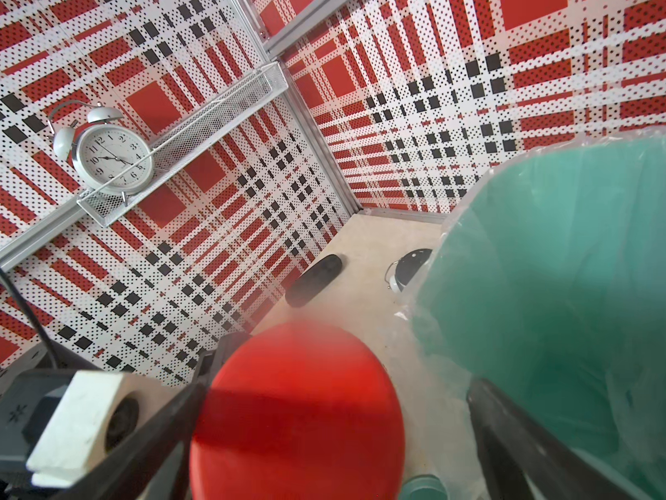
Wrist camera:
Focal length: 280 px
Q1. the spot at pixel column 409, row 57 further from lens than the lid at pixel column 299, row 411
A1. Yes

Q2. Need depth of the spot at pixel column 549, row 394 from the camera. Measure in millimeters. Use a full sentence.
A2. The distance between the lens and the spot at pixel column 549, row 394 is 327 mm.

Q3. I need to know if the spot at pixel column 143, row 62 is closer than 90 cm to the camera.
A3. Yes

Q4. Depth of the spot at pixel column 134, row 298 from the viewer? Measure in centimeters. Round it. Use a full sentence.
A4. Along the camera's viewing axis, the spot at pixel column 134, row 298 is 61 cm out.

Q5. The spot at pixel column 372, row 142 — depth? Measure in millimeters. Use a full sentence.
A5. The estimated depth of the spot at pixel column 372, row 142 from the camera is 683 mm.

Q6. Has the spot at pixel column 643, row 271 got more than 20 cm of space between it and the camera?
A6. Yes

